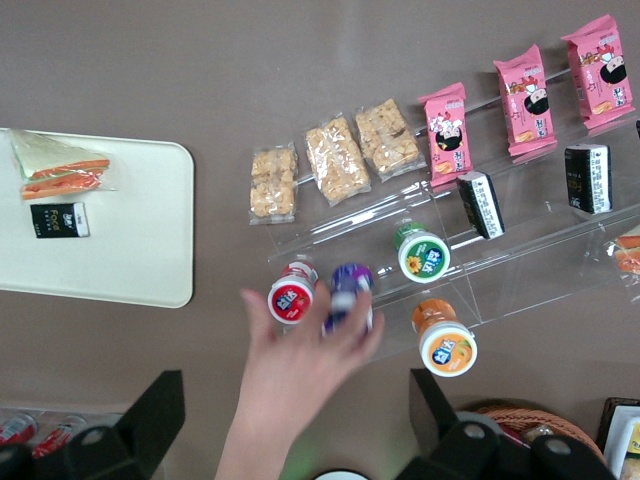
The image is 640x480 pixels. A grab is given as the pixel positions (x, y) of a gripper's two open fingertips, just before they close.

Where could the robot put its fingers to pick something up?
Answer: [[410, 352], [477, 322]]

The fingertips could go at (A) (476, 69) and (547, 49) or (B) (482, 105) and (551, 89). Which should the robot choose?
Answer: B

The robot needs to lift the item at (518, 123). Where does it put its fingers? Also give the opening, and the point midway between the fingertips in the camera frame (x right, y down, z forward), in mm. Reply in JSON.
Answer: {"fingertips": [[487, 126], [551, 99]], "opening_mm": 87, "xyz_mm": [257, -169, 506]}

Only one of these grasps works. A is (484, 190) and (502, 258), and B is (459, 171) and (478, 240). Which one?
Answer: B

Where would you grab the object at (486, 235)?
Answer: [[457, 211], [498, 196]]

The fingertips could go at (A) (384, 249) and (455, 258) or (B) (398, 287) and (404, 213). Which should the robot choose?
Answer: A

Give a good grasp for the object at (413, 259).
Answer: [[393, 270], [447, 233]]

